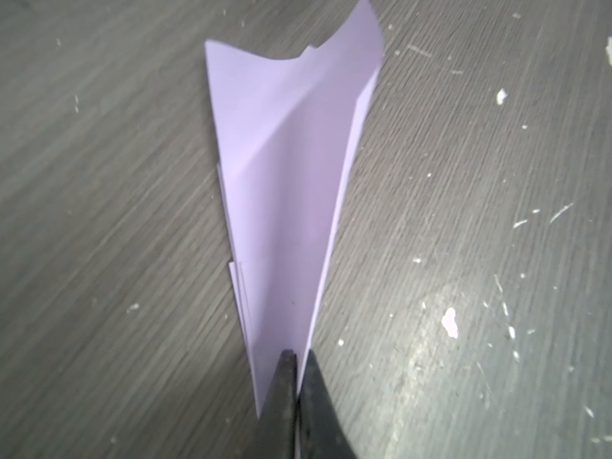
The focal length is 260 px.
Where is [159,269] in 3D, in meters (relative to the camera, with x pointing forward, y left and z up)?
(0.104, 0.061, -0.015)

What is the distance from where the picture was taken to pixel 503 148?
0.489 ft

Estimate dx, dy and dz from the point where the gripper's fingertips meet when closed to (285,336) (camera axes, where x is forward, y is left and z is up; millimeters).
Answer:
(7, 3, 8)

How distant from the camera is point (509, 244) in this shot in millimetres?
131

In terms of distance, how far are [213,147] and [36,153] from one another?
7.9cm

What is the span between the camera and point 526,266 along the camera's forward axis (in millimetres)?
129

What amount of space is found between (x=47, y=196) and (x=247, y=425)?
0.397ft

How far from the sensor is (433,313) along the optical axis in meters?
0.115

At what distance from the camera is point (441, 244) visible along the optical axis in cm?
12.6

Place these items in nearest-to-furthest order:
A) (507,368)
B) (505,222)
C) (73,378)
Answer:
(73,378) → (507,368) → (505,222)

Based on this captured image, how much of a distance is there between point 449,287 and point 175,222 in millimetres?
125

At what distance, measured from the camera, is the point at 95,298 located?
0.098 meters

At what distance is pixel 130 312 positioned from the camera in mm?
98

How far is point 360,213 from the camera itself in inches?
4.91

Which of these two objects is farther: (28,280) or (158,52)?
(158,52)

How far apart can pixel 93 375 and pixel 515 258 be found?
18.5 cm

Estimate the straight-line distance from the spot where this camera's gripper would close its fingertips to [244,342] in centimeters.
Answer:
2.1

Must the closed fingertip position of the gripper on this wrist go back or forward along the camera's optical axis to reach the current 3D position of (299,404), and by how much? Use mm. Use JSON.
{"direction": "back", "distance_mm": 18}

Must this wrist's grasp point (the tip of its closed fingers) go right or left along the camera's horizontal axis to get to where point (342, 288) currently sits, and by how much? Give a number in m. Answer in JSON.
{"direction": "right", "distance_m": 0.021}

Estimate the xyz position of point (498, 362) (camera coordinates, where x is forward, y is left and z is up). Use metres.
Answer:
(0.114, -0.081, -0.052)

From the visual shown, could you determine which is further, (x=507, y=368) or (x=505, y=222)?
(x=505, y=222)

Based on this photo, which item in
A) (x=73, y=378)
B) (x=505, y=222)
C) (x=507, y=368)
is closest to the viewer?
(x=73, y=378)

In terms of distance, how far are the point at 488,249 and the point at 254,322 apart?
11.5 centimetres

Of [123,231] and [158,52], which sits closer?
[123,231]

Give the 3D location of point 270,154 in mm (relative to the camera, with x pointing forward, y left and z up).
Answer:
(125, 18, 35)

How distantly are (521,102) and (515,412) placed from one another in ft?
0.526

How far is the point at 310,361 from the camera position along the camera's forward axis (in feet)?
0.280
